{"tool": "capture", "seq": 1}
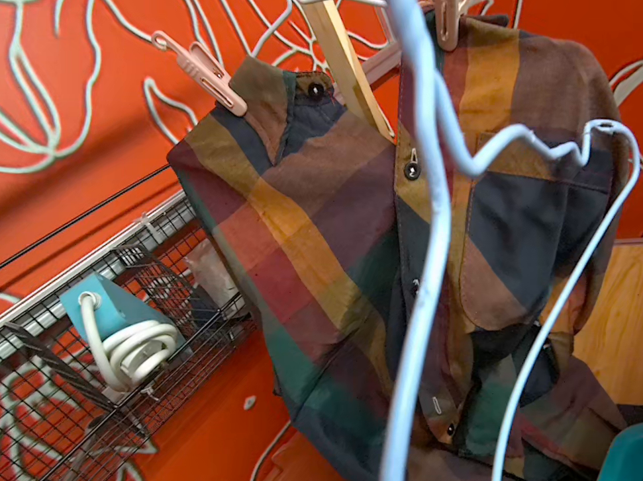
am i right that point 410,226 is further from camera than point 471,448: No.
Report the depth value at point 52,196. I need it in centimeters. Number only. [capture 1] 50.9
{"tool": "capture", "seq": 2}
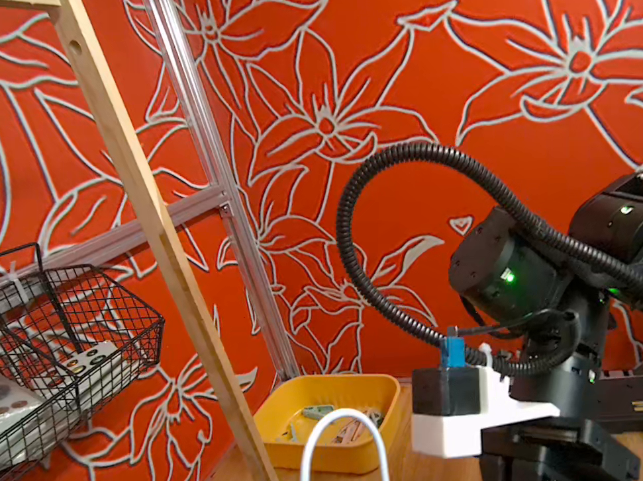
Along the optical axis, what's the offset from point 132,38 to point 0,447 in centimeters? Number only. -40.5
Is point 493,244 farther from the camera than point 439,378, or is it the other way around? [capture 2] point 493,244
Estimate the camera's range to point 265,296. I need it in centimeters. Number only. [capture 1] 38.0
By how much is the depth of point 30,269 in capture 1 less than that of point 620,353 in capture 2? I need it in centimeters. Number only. 20.9
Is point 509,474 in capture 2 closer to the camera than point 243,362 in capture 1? Yes.
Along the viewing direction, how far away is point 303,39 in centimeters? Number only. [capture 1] 72.0
